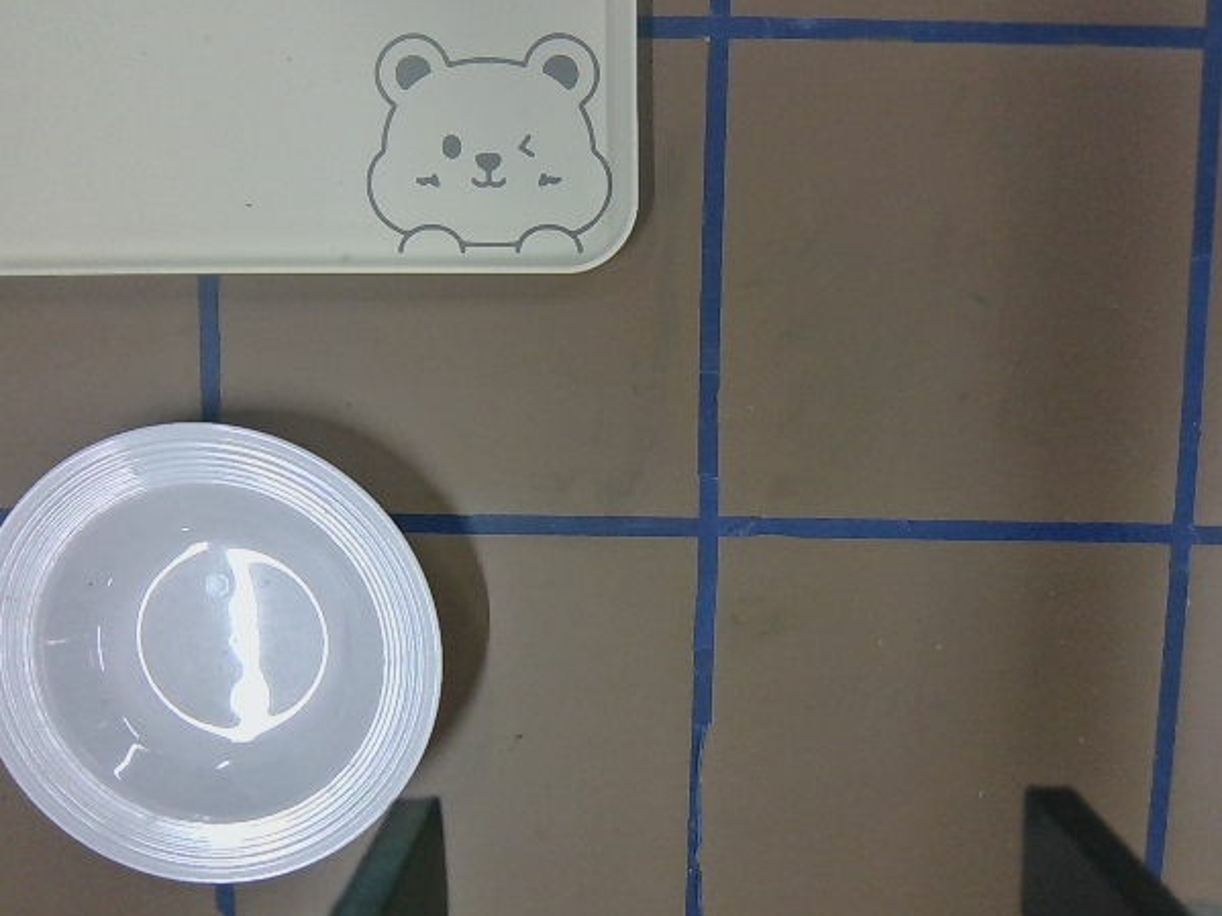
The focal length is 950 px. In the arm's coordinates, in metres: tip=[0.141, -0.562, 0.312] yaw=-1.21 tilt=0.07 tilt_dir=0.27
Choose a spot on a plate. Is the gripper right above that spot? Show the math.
Plate: at (41, 678)
Going straight down, the gripper lands at: (679, 560)
Gap right in the picture: about -0.309 m
Gap up in the picture: about -0.048 m
Picture right, in the arm's axes = (cos(yaw), sin(yaw)) = (cos(-1.21), sin(-1.21)) = (0.353, -0.936)
Picture up, in the arm's axes = (-sin(yaw), cos(yaw)) = (0.936, 0.353)
Move = gap right * picture right + gap up * picture up = -0.309 * (0.353, -0.936) + (-0.048) * (0.936, 0.353) = (-0.154, 0.272) m
New position = tip + move = (0.141, -0.562) + (-0.154, 0.272) = (-0.013, -0.290) m
Distance to move = sqrt((-0.154)^2 + 0.272^2) = 0.313 m
Lined up (within 0.02 m)? 0.313 >= 0.02, so no
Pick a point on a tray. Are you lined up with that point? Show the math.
Tray: at (207, 123)
Going straight down, the gripper lands at: (679, 560)
Gap right in the picture: about -0.220 m
Gap up in the picture: about 0.216 m
Picture right, in the arm's axes = (cos(yaw), sin(yaw)) = (cos(-1.21), sin(-1.21)) = (0.353, -0.936)
Picture up, in the arm's axes = (-sin(yaw), cos(yaw)) = (0.936, 0.353)
Move = gap right * picture right + gap up * picture up = -0.220 * (0.353, -0.936) + 0.216 * (0.936, 0.353) = (0.125, 0.282) m
New position = tip + move = (0.141, -0.562) + (0.125, 0.282) = (0.266, -0.280) m
Distance to move = sqrt(0.125^2 + 0.282^2) = 0.308 m
Lined up (within 0.02 m)? 0.308 >= 0.02, so no
